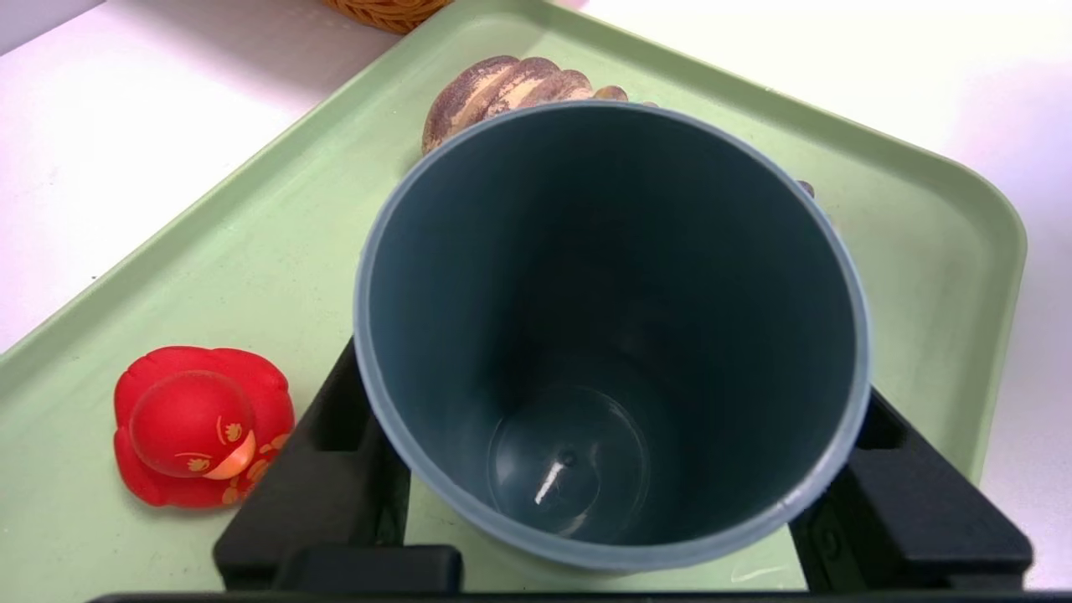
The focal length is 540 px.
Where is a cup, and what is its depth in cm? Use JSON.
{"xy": [610, 334], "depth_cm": 14.9}
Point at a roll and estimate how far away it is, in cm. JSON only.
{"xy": [503, 84], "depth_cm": 18.8}
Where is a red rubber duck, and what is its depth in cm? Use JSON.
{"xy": [197, 427], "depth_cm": 12.8}
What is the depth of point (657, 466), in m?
0.15
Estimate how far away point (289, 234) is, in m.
0.20
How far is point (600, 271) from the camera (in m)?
0.13
